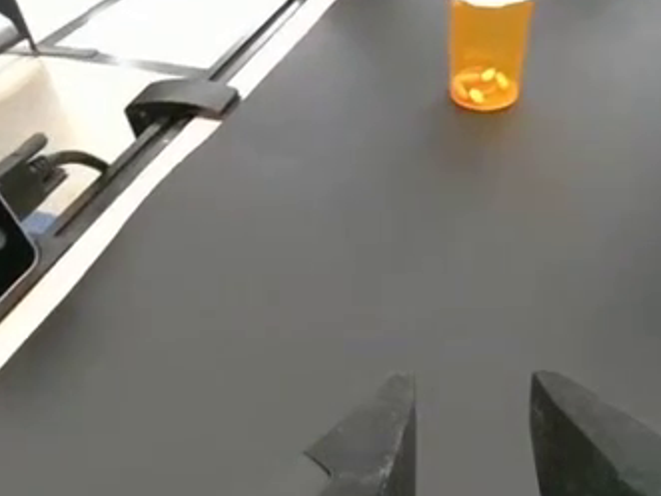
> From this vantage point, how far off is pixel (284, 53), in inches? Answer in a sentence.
Pixel (284, 53) appears at a camera distance of 16.3 inches.
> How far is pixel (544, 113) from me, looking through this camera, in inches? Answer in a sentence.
Seen from the camera, pixel (544, 113) lies at a depth of 13.4 inches.
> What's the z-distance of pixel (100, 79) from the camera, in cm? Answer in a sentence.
Seen from the camera, pixel (100, 79) lies at a depth of 211.4 centimeters.
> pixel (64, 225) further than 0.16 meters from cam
yes
